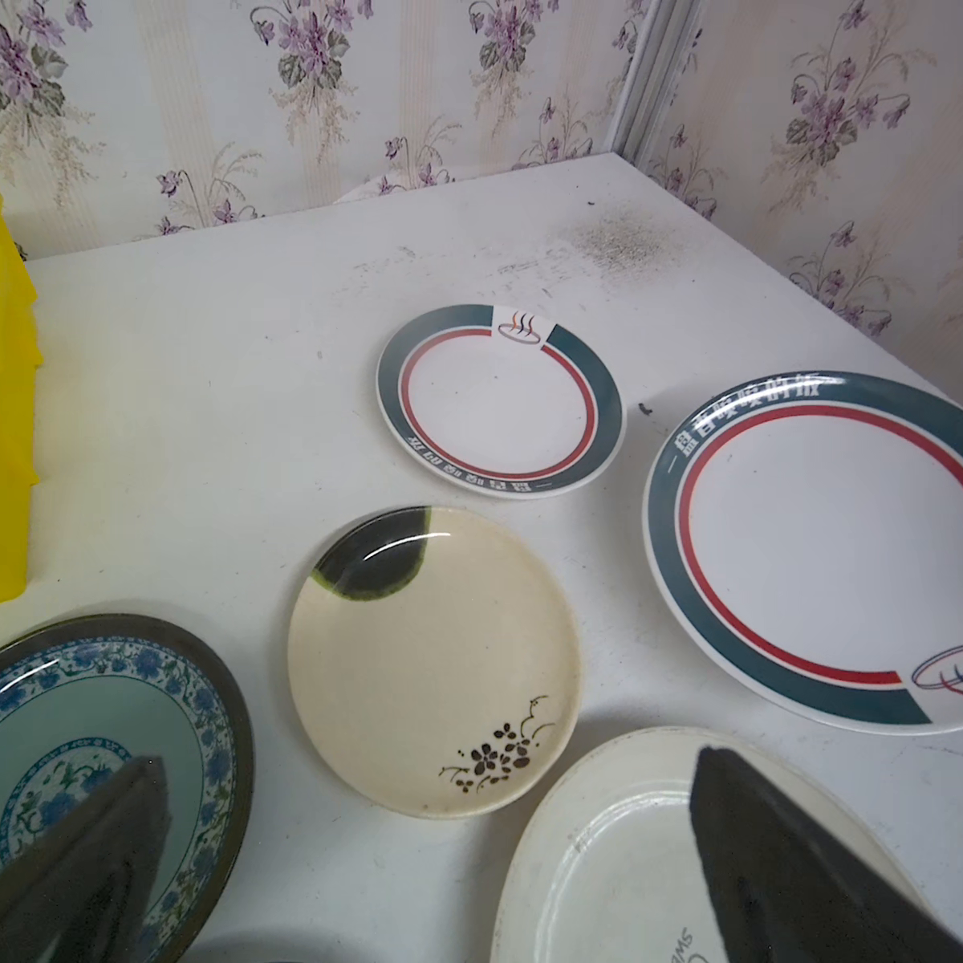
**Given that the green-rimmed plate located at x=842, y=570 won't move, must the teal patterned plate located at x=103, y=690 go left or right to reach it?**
right

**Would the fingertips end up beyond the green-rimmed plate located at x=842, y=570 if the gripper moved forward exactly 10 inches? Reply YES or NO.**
YES

